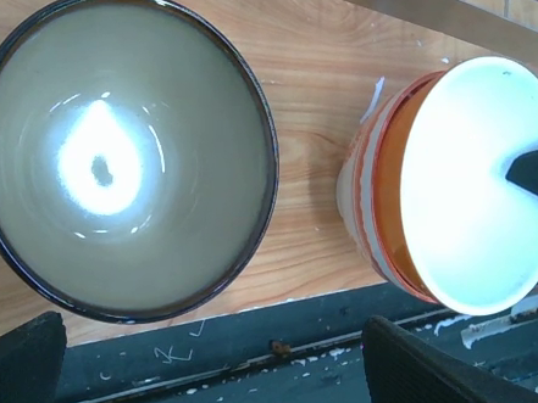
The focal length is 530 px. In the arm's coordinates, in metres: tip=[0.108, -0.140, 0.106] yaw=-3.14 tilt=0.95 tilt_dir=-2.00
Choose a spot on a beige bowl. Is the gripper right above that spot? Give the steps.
Beige bowl: at (122, 152)
Going straight down, the gripper lands at: (152, 308)
Offset right in the image ≈ 0.005 m (as if seen from straight overhead; perspective puts the point's pixel left of the landing spot)
Offset up in the image ≈ 0.061 m
Image right, in the arm's axes = (cos(yaw), sin(yaw)) = (cos(-3.14), sin(-3.14)) = (-1.000, -0.002)
Image up, in the arm's axes = (-sin(yaw), cos(yaw)) = (0.002, -1.000)
Move = offset right × image right + offset up × image up = 0.005 × (-1.000, -0.002) + 0.061 × (0.002, -1.000) = (-0.005, -0.061) m
Goal = tip + move = (0.108, -0.140) + (-0.005, -0.061) = (0.103, -0.201) m
Length of the move = √((-0.005)² + (-0.061)²) = 0.061 m
Lined up (within 0.02 m)? 0.061 ≥ 0.02, so no
